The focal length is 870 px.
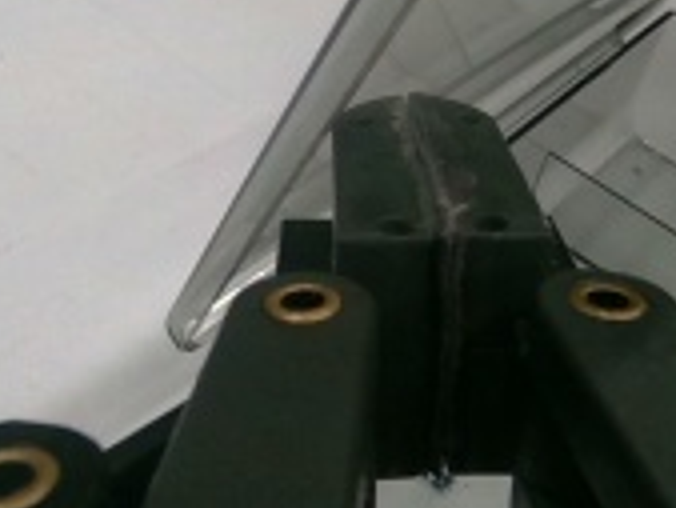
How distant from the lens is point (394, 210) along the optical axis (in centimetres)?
9.0

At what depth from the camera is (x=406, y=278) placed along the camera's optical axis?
0.282 ft

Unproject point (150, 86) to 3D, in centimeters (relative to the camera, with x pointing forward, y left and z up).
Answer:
(25.6, 5.5, 5.0)

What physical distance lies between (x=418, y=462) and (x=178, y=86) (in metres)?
0.191

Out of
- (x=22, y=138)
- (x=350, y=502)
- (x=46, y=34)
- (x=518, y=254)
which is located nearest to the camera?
(x=350, y=502)

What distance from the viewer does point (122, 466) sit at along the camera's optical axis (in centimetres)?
7.0

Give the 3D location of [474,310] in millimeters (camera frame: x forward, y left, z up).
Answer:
(86, -14, -6)

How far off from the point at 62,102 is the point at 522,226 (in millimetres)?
189

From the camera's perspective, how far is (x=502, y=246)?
0.085 meters

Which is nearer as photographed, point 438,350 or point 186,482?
point 186,482

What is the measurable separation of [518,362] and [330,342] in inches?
0.91

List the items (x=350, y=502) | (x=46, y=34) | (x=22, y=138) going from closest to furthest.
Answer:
1. (x=350, y=502)
2. (x=22, y=138)
3. (x=46, y=34)

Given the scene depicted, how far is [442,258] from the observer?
0.280 feet

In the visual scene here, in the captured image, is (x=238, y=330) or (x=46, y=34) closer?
(x=238, y=330)

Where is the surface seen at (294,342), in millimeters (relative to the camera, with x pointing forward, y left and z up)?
(73, 4, -7)

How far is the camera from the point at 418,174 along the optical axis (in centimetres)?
9.8

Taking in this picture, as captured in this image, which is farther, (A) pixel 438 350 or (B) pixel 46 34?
(B) pixel 46 34

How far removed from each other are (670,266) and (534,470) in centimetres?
17.0

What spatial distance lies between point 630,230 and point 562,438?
0.596ft

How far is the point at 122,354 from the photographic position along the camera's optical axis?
19.4 cm

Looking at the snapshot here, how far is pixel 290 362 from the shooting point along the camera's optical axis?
0.071 meters

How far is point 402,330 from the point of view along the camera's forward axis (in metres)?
0.087
